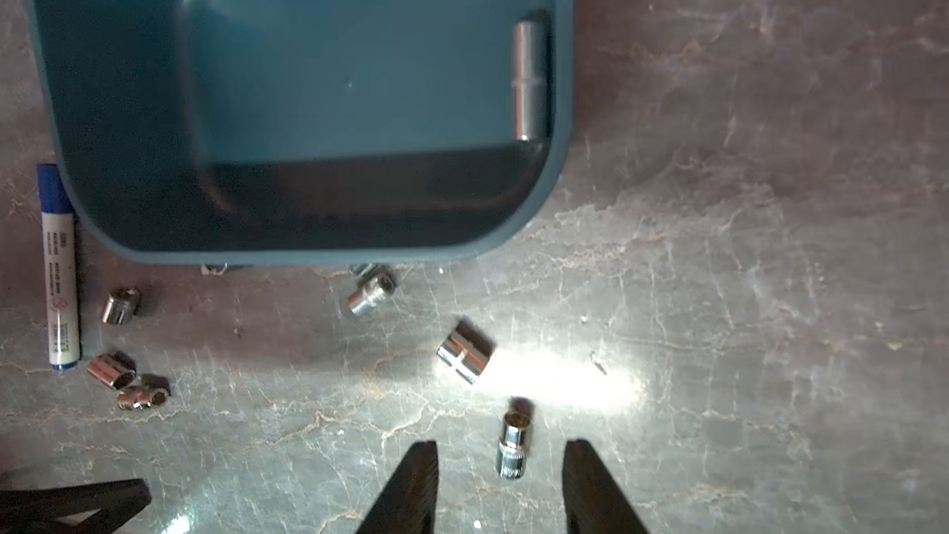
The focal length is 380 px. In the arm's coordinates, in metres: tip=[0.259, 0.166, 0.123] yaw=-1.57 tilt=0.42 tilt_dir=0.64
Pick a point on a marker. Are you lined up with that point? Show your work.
Marker: at (61, 279)
Spot straight below the gripper: (551, 321)
Error right in the picture ~ -0.354 m
Error up in the picture ~ 0.002 m
Picture right, in the arm's axes = (cos(yaw), sin(yaw)) = (cos(-1.57), sin(-1.57)) = (0.001, -1.000)
Picture up, in the arm's axes = (-sin(yaw), cos(yaw)) = (1.000, 0.001)
Move = error right * picture right + error up * picture up = -0.354 * (0.001, -1.000) + 0.002 * (1.000, 0.001) = (0.002, 0.354) m
New position = tip + move = (0.259, 0.166) + (0.002, 0.354) = (0.261, 0.520) m
Length of the move = sqrt(0.002**2 + 0.354**2) = 0.354 m
Lined up (within 0.02 m)? 0.354 >= 0.02, so no
